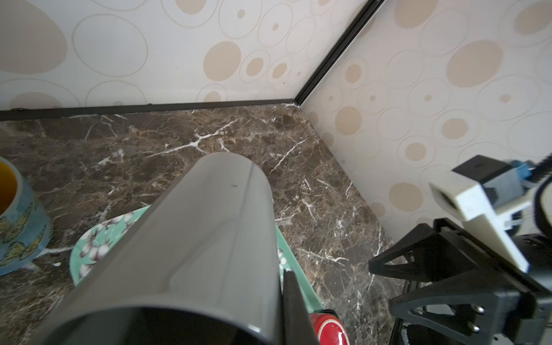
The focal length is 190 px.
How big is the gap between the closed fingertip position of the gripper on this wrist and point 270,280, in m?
0.02

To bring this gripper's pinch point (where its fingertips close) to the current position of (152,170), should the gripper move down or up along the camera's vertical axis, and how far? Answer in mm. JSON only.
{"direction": "up", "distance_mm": 53}

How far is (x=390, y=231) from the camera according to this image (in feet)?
2.52

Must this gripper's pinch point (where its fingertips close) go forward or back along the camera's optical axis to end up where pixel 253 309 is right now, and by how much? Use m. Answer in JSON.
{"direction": "back", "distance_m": 0.034}

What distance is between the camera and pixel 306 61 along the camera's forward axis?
69.1 centimetres

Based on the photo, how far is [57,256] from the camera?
0.24m

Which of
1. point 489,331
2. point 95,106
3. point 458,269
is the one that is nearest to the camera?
point 489,331

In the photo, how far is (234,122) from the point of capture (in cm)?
54.6

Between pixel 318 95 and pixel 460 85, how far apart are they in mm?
439

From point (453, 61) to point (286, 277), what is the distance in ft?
2.44

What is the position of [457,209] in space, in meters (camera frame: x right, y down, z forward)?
(0.152, 0.029, 0.159)

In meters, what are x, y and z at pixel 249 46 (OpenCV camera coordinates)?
(-0.060, -0.303, 0.496)

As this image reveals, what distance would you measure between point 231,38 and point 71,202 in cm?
42.0

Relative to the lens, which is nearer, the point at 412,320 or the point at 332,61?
the point at 412,320

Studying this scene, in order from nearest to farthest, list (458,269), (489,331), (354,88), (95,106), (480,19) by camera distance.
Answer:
(489,331) → (458,269) → (95,106) → (480,19) → (354,88)

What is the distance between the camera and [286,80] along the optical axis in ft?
2.35

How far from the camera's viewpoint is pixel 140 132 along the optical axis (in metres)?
0.38

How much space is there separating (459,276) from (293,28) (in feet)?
1.94

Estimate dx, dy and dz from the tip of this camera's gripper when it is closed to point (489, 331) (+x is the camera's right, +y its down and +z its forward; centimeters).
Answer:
(17.8, 7.2, 6.3)

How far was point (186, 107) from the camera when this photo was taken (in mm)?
486

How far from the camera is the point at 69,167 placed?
29.5 centimetres

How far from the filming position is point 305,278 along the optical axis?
40.2 centimetres

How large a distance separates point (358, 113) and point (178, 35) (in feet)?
2.05

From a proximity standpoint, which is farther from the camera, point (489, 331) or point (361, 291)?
point (361, 291)

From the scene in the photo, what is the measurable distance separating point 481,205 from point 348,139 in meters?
0.67

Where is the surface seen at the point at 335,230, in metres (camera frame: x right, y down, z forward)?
(0.179, 0.156, 0.554)

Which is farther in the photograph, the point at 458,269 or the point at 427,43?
the point at 427,43
